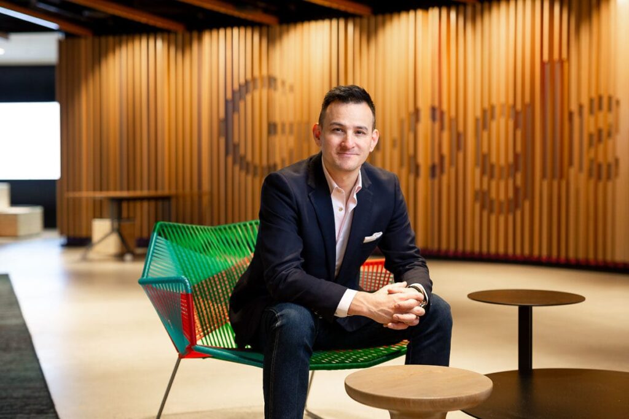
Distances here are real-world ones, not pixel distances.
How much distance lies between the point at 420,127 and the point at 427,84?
51 centimetres

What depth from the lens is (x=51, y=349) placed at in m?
4.71

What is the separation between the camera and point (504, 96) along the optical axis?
9000 mm

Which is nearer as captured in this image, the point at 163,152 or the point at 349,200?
the point at 349,200

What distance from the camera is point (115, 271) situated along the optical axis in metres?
8.56

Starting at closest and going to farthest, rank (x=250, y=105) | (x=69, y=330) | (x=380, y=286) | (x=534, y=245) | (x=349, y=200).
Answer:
(x=349, y=200), (x=380, y=286), (x=69, y=330), (x=534, y=245), (x=250, y=105)

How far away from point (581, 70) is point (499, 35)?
106 cm

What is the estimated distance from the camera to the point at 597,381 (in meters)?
2.62

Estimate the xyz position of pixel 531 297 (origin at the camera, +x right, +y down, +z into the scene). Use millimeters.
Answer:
(839, 342, 3150)

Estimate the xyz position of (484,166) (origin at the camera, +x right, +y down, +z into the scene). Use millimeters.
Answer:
(1923, -485, 9195)

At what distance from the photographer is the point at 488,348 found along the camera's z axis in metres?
4.66

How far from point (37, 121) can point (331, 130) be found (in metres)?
14.6

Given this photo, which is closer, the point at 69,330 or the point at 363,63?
the point at 69,330

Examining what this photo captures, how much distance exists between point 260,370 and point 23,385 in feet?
3.75

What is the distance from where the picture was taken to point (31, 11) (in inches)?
402

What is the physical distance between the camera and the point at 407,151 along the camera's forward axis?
31.8 ft

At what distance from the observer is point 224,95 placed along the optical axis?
1073 centimetres

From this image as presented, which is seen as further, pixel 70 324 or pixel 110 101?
pixel 110 101

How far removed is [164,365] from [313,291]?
6.99 feet

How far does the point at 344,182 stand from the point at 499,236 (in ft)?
22.2

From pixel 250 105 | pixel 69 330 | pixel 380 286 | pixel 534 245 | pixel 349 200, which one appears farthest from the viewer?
pixel 250 105

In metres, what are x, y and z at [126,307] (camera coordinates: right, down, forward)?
(-1.43, 0.75, 6.22)

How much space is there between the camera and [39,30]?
11.6m
